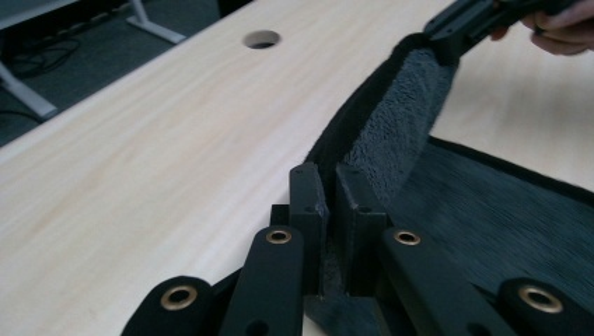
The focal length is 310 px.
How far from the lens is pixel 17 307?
7.71 inches

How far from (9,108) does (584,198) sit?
6.663 ft

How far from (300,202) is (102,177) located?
24.9cm

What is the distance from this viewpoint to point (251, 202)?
240mm

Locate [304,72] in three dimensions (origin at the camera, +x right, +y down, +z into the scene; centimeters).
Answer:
(0.9, -11.0, 34.9)

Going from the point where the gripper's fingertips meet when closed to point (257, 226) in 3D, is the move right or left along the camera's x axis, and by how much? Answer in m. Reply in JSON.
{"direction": "left", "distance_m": 0.039}

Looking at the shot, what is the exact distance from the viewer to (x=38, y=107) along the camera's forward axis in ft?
4.536

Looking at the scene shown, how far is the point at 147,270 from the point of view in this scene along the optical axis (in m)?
0.208

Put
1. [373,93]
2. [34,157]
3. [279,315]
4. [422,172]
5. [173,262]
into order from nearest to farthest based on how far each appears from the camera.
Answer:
[279,315] < [373,93] < [173,262] < [422,172] < [34,157]

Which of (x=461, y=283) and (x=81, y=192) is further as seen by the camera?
(x=81, y=192)

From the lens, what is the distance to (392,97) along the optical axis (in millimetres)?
168

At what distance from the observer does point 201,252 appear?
0.215 meters

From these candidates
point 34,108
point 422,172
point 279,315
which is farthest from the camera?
point 34,108

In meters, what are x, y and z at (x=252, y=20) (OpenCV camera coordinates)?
(-0.064, -0.213, 0.435)

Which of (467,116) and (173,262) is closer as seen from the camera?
(173,262)

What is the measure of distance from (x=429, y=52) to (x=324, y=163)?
0.142m

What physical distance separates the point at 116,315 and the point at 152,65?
29.3cm

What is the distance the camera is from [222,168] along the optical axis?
0.862ft

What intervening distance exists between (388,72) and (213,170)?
0.163 metres

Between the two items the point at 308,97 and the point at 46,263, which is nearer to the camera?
the point at 46,263

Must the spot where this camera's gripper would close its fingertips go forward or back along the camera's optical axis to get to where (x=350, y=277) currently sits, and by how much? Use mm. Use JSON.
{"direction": "back", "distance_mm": 37}

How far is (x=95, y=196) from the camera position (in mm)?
249

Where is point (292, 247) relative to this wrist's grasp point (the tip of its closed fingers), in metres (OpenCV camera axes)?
(-0.011, 0.010, -0.047)

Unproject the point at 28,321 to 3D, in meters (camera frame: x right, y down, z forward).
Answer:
(-0.169, 0.096, 0.190)

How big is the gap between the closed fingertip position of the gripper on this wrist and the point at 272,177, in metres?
0.144

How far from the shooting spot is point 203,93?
331mm

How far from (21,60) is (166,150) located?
2084mm
